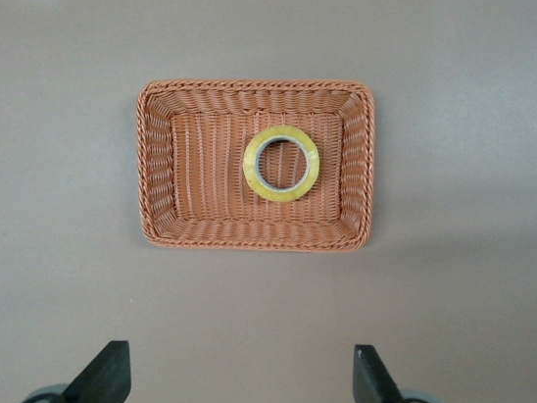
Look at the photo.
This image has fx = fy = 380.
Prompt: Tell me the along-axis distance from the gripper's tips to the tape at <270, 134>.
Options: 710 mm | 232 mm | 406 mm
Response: 406 mm

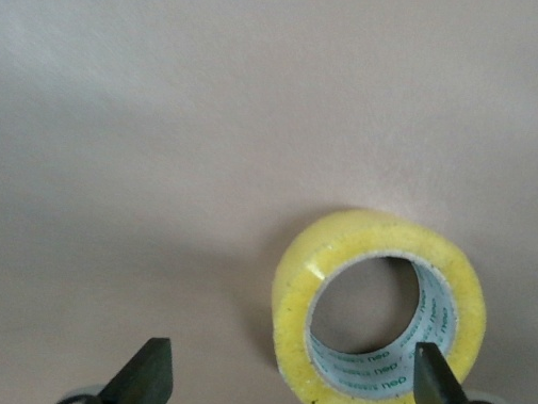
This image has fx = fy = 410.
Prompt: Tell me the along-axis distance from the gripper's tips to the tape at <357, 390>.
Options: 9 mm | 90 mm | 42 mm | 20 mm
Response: 42 mm

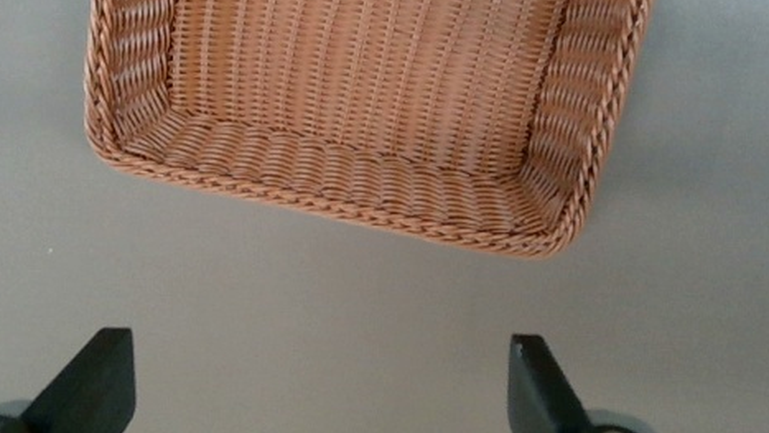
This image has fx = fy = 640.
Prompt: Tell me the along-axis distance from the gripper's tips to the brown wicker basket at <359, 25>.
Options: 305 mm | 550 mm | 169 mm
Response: 305 mm

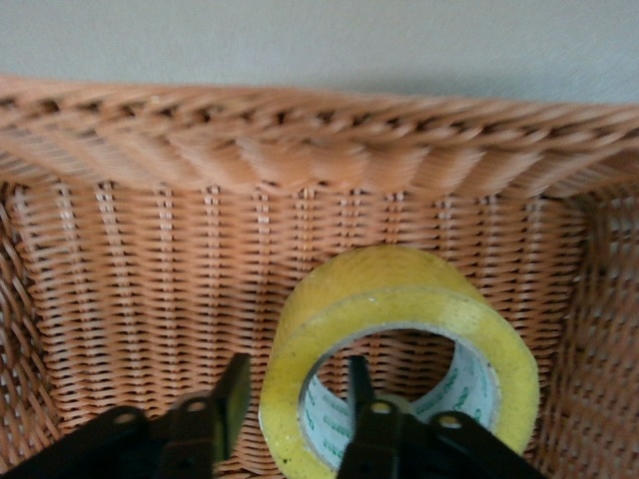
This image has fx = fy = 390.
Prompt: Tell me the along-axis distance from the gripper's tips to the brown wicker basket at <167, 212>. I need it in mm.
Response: 23 mm

